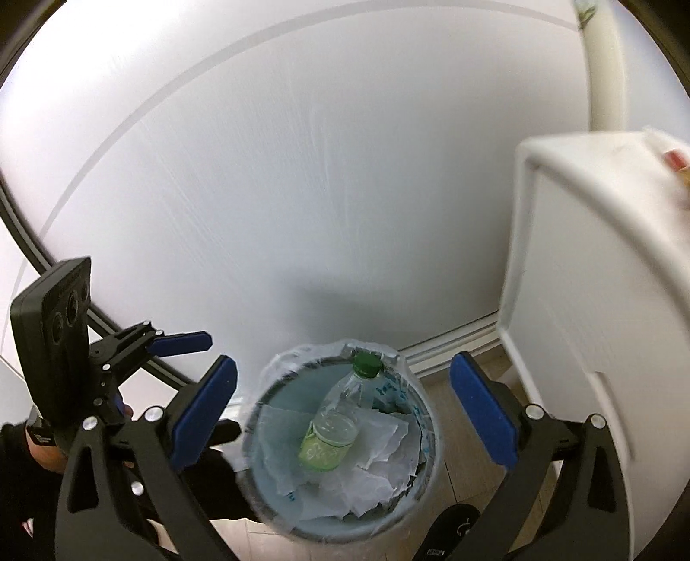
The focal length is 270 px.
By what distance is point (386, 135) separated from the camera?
22.4 centimetres

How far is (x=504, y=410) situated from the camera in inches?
2.60

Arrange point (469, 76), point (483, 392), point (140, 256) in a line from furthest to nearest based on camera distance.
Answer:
point (140, 256)
point (469, 76)
point (483, 392)

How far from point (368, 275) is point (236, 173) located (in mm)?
198

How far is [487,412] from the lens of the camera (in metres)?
0.07

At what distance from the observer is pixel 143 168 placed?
204 millimetres

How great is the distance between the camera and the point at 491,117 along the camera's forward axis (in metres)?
0.22

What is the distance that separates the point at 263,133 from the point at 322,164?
0.210 ft

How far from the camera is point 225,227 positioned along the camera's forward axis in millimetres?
265

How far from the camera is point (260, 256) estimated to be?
29.8 centimetres

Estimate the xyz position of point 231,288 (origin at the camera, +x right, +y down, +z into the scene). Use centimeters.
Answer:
(-14.8, 1.1, 32.4)

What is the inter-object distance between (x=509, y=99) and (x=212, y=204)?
0.35 metres

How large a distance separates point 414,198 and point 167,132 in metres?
0.27

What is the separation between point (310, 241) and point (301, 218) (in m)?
0.03

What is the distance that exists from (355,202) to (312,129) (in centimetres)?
8.8

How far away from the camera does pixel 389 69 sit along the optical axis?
18.1cm

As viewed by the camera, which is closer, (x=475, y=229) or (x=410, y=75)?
(x=410, y=75)

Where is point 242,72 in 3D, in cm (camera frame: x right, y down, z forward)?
(-8.8, -18.2, 16.6)

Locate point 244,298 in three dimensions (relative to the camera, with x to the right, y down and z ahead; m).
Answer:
(-0.135, 0.024, 0.339)

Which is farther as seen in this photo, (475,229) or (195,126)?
(475,229)

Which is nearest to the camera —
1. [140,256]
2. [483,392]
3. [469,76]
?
[483,392]

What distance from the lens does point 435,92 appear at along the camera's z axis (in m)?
0.20

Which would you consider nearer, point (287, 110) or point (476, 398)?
point (476, 398)
